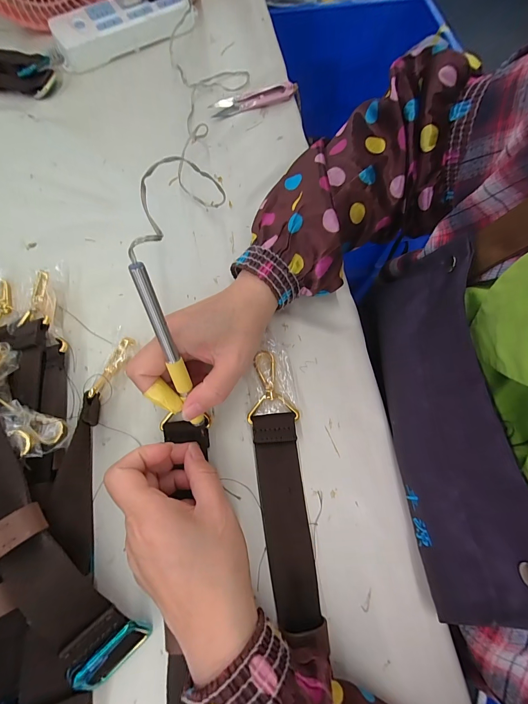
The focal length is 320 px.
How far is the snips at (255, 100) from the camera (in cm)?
38.4
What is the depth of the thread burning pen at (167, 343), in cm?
21.0
